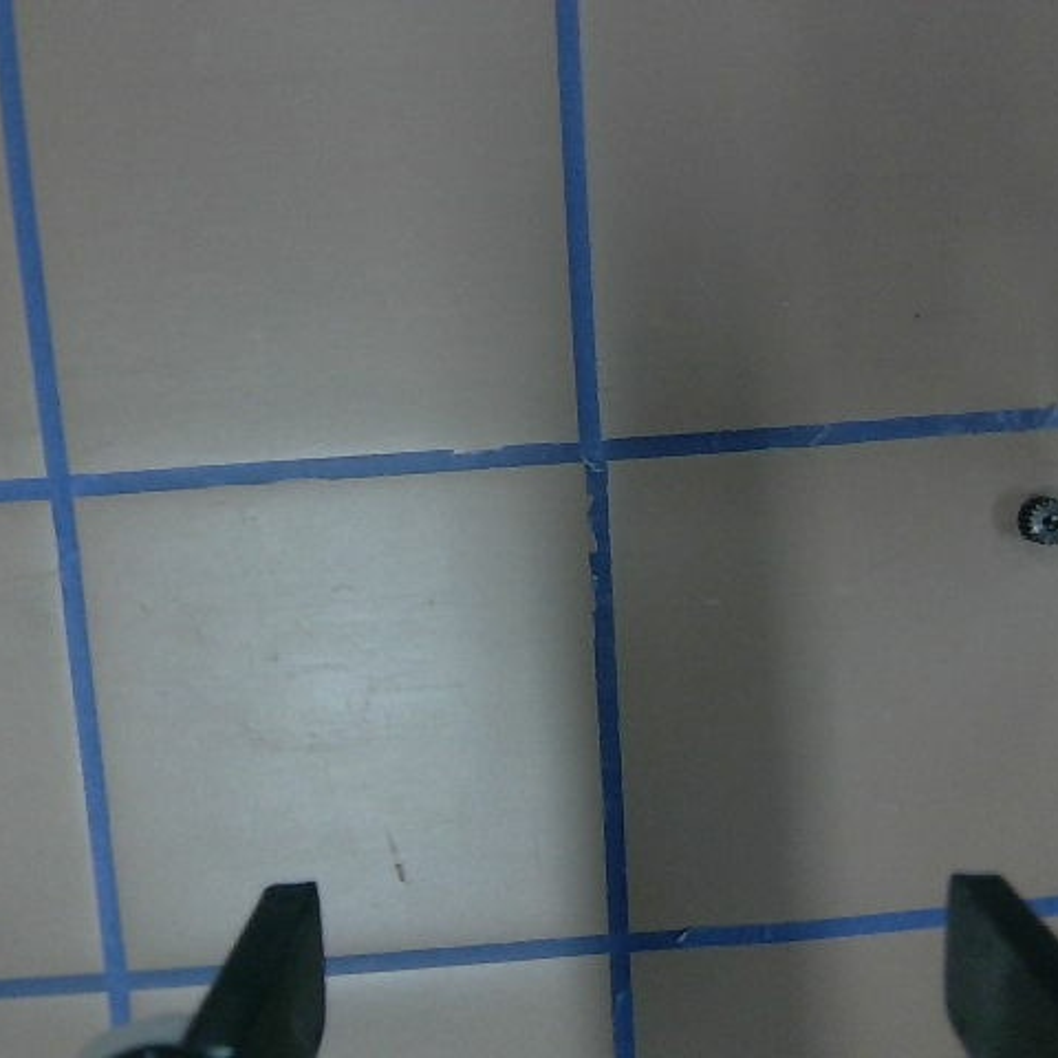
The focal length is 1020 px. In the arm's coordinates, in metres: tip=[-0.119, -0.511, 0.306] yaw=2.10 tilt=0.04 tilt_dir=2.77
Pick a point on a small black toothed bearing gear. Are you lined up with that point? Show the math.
Small black toothed bearing gear: pixel (1043, 516)
Where the gripper would land: (558, 598)
Error right in the picture ≈ 0.223 m
Error up in the picture ≈ 0.033 m
Picture right, in the arm's axes = (cos(yaw), sin(yaw)) = (cos(2.10), sin(2.10)) = (-0.505, 0.863)
Picture up, in the arm's axes = (-sin(yaw), cos(yaw)) = (-0.863, -0.505)
Move = error right × picture right + error up × picture up = 0.223 × (-0.505, 0.863) + 0.033 × (-0.863, -0.505) = (-0.141, 0.176) m
Goal = tip + move = (-0.119, -0.511) + (-0.141, 0.176) = (-0.260, -0.335) m
Distance to move = √((-0.141)² + 0.176²) = 0.226 m
Lined up (within 0.02 m)? 0.226 ≥ 0.02, so no
